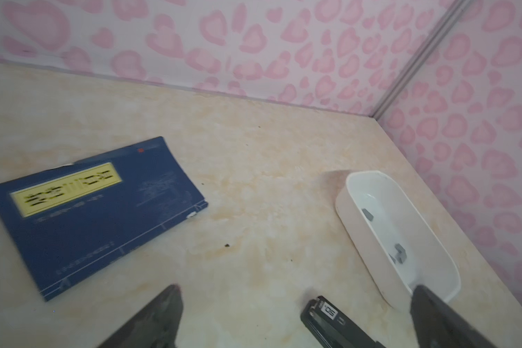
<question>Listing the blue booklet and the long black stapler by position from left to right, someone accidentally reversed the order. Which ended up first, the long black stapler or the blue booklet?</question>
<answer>the long black stapler</answer>
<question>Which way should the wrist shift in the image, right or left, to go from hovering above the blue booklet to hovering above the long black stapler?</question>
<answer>right</answer>
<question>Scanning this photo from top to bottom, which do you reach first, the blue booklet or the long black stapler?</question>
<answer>the blue booklet</answer>
